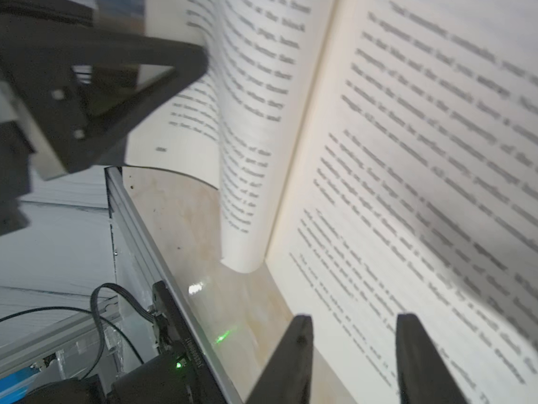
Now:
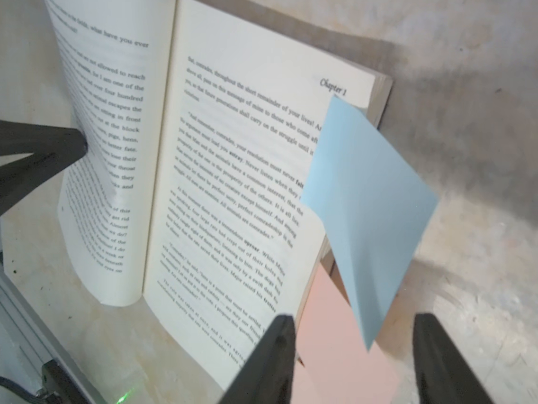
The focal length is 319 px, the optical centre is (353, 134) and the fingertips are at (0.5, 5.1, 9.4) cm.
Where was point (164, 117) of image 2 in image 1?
[335, 12]
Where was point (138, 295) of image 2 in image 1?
[260, 259]
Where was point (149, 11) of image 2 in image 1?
out of view
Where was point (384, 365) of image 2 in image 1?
out of view
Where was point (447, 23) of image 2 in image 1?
out of view
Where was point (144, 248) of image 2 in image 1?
[276, 204]
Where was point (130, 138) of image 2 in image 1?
[291, 40]
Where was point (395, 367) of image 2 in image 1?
out of view
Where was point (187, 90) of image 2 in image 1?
out of view
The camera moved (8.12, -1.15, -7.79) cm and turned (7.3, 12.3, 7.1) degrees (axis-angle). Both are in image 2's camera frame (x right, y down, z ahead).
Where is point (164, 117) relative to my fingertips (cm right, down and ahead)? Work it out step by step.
In image 1: (335, 12)
Lens distortion: small
With the camera's turn undone = (335, 12) rotated by (-7.3, -12.3, -7.1) degrees = (254, 60)
Shift in x = 254 - 164 = 90 px
Pixels from centre = 254 - 353 = -99 px
Depth = (focal length × move right - pixels from centre × move ahead) / shift = (319 × 8.12 - (-99) × (-7.79)) / 90 = (2590.28 - 771.21) / 90 = 1819.07 / 90 = 20.2 cm
Right of the camera = (x - centre x) × depth / focal length = (164 - 353) × 20.2 / 319 = -12.0 cm
Down from the camera = (y - centre y) × depth / focal length = (117 - 134) × 20.2 / 319 = -1.1 cm
Offset = (right, down, depth) - fingertips = (-12.0, -1.1, 20.2) - (0.5, 5.1, 9.4) = (-12.5, -6.2, 10.8) cm
Between the fingers? no
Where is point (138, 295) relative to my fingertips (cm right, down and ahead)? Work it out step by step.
In image 1: (260, 259)
Lens distortion: small
With the camera's turn undone = (260, 259) rotated by (-7.3, -12.3, -7.1) degrees = (192, 340)
Shift in x = 192 - 138 = 54 px
Pixels from centre = 192 - 353 = -161 px
Depth = (focal length × move right - pixels from centre × move ahead) / shift = (319 × 8.12 - (-161) × (-7.79)) / 54 = (2590.28 - 1254.19) / 54 = 1336.09 / 54 = 24.7 cm
Right of the camera ≈ -16.6 cm
Down from the camera ≈ 11.6 cm
Offset = (right, down, depth) - fingertips = (-16.6, 11.6, 24.7) - (0.5, 5.1, 9.4) = (-17.1, 6.5, 15.3) cm
Between the fingers? no
